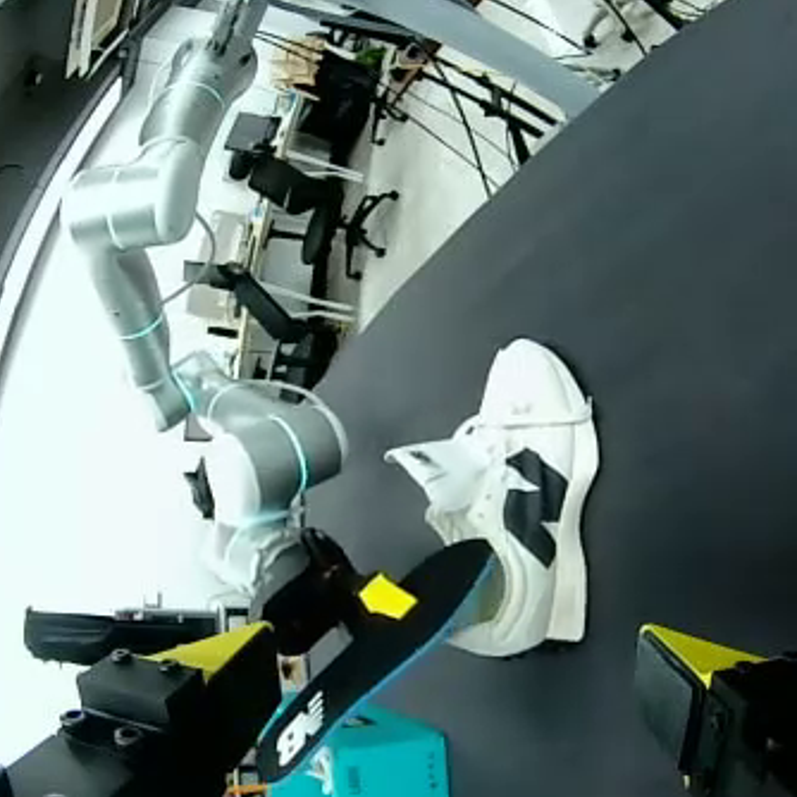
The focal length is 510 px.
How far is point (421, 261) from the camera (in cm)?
254.8
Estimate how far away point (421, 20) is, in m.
0.665
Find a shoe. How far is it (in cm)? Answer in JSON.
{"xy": [507, 485], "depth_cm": 40.7}
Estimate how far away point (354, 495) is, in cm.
89.7
